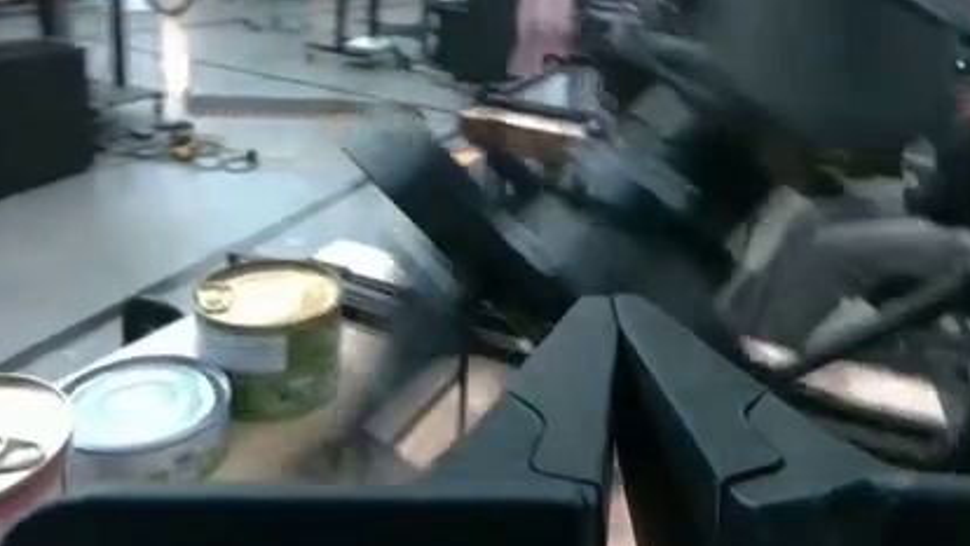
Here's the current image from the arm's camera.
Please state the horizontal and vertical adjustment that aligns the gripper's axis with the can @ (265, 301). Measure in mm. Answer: left by 176 millimetres, then down by 151 millimetres
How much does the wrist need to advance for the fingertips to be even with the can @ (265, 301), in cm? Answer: 29.9 centimetres
